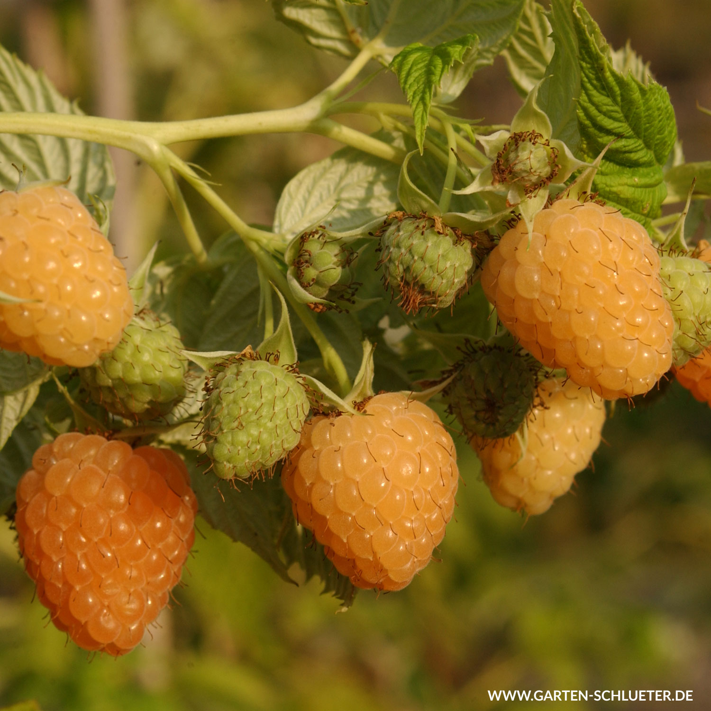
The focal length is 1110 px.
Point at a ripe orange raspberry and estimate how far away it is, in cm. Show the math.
Position in the image: (104, 534)
Opposite edges: (100, 436), (109, 652)
Size in the image = sqrt((109 - 100)**2 + (652 - 436)**2) = 216 px
Physical size ~ 2.5 cm
Depth = focal length * physical size / size in the image = 1110 * 2.5 / 216 = 12.8 cm
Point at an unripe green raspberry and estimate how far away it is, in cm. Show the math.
Position in the image: (252, 416)
Opposite edges: (228, 478), (271, 362)
Size in the image = sqrt((271 - 228)**2 + (478 - 362)**2) = 124 px
Physical size ~ 1.3 cm
Depth = focal length * physical size / size in the image = 1110 * 1.3 / 124 = 11.6 cm
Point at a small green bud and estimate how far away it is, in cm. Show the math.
Position in the image: (425, 261)
Opposite edges: (389, 217), (456, 297)
Size in the image = sqrt((456 - 389)**2 + (297 - 217)**2) = 104 px
Physical size ~ 1.1 cm
Depth = focal length * physical size / size in the image = 1110 * 1.1 / 104 = 11.7 cm
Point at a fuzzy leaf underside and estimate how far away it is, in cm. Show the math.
Position in the image: (263, 524)
Opposite edges: (176, 447), (352, 597)
Size in the image = sqrt((352 - 176)**2 + (597 - 447)**2) = 231 px
Physical size ~ 3.0 cm
Depth = focal length * physical size / size in the image = 1110 * 3.0 / 231 = 14.4 cm
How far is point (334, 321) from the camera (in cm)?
14.1
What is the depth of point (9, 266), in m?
0.110
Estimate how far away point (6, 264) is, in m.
0.110
